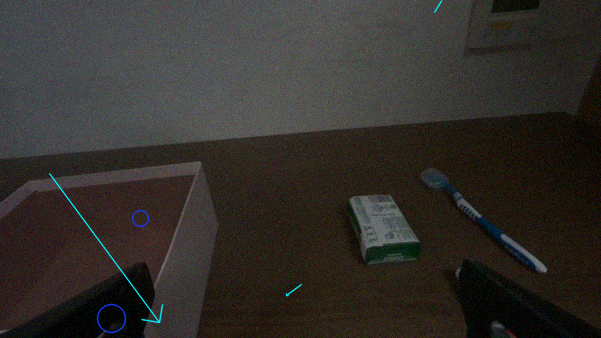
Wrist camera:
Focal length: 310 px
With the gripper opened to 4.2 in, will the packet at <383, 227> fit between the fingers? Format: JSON {"result": true}
